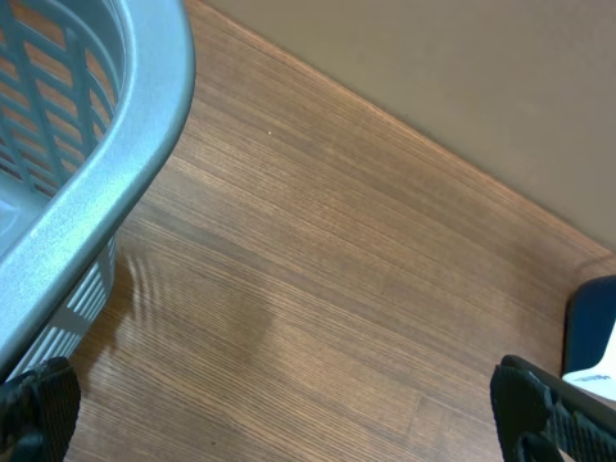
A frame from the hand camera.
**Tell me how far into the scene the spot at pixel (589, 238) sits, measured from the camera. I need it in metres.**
0.536 metres or so.

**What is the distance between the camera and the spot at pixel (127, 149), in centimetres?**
It's about 10.8 centimetres away.

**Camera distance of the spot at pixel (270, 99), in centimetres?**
46.2 centimetres or so.

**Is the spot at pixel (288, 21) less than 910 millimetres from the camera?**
Yes

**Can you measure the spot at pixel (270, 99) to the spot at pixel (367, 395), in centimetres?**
Straight line: 32.3 centimetres.

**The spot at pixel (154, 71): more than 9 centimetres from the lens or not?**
Yes

